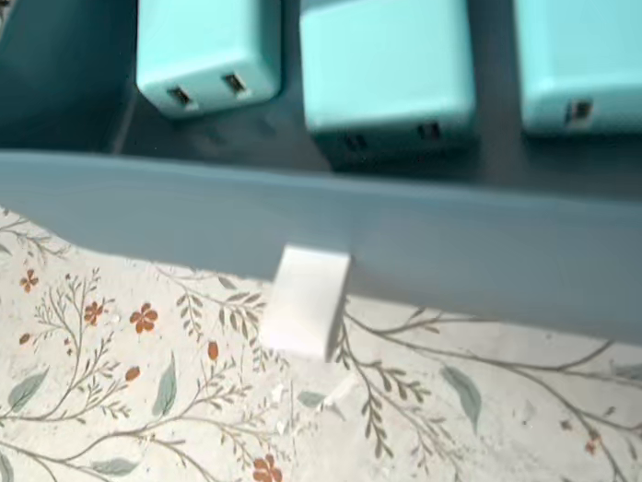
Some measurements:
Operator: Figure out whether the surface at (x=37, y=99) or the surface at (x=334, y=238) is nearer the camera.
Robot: surface at (x=334, y=238)
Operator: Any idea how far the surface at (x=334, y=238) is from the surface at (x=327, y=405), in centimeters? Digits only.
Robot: 19.8
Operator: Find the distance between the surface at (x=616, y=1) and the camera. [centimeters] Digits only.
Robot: 14.0
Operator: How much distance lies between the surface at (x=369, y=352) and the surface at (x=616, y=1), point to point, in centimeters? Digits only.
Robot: 19.9
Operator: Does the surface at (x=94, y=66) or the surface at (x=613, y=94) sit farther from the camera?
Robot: surface at (x=94, y=66)
